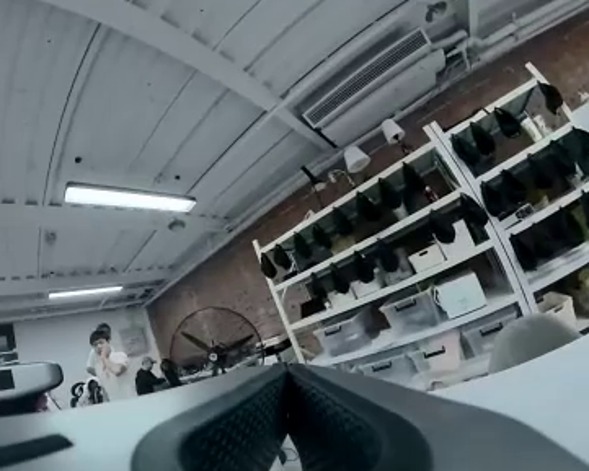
- measured depth of the surface at column 441, row 98: 2.50 m.
- the surface at column 297, row 219-the surface at column 385, row 369 closer to camera: The surface at column 385, row 369.
- the surface at column 206, row 196 camera distance: 3.51 m.
- true distance the surface at column 234, row 189 to the surface at column 206, row 196: 0.42 m.
